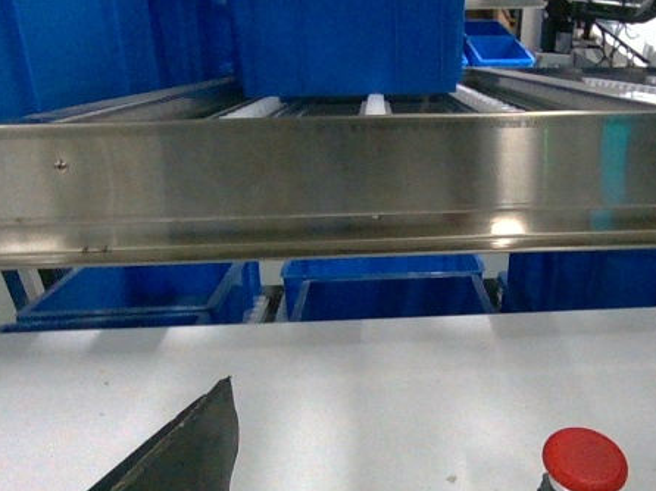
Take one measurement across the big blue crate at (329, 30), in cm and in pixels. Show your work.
Actual size ≈ 30.3 cm
Opposite edges: (236, 30), (461, 30)
Size in the image = 461 - 236 = 225 px
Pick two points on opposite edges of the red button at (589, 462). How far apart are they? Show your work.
Actual size ≈ 3.7 cm
Opposite edges: (543, 462), (625, 462)
Size in the image = 625 - 543 = 82 px
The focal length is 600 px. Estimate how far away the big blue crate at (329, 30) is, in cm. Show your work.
Depth = focal length × actual size / size in the image = 600 × 30.3 / 225 = 80.8 cm
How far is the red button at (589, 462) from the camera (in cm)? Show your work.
Depth = focal length × actual size / size in the image = 600 × 3.7 / 82 = 27.1 cm
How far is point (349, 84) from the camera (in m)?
0.833
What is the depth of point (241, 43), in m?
0.800
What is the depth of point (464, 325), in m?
0.482
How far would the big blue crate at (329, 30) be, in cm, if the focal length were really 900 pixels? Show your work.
Depth = focal length × actual size / size in the image = 900 × 30.3 / 225 = 121.2 cm
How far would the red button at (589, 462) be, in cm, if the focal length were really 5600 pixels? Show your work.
Depth = focal length × actual size / size in the image = 5600 × 3.7 / 82 = 252.7 cm
